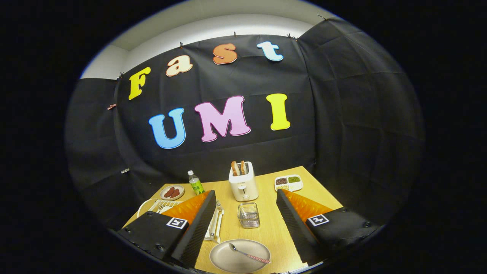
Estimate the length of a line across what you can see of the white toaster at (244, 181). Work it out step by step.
Physical size: about 11.3 cm
Edge pixels: (230, 184), (255, 179)
Size in the image = sqrt((255 - 230)^2 + (184 - 179)^2) = 25 px
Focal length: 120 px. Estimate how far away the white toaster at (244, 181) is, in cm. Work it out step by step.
Distance = focal length * physical size / size in the image = 120 * 11.3 / 25 = 54.2 cm
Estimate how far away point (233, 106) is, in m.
0.806
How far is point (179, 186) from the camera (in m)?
0.748
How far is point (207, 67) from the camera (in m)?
0.735
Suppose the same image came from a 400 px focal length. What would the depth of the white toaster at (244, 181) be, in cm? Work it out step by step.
Distance = focal length * physical size / size in the image = 400 * 11.3 / 25 = 180.8 cm
